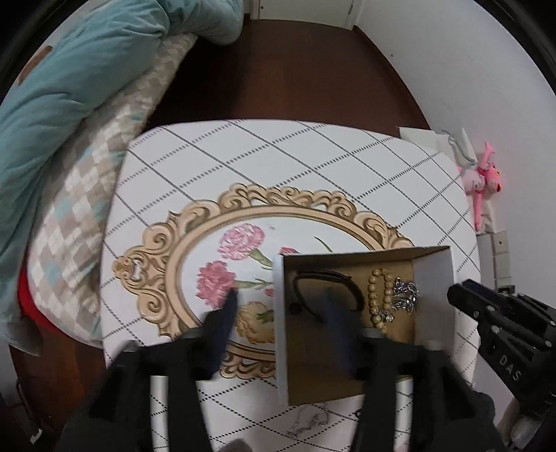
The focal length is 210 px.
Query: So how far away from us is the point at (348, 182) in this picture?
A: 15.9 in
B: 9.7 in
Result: B
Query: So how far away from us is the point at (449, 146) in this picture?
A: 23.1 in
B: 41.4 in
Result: A
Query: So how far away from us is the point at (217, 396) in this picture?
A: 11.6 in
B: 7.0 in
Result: B
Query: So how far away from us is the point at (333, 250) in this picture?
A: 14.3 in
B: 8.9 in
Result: B
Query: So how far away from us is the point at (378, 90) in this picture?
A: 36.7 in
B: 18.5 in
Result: A
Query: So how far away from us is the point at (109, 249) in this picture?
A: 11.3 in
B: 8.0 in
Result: B
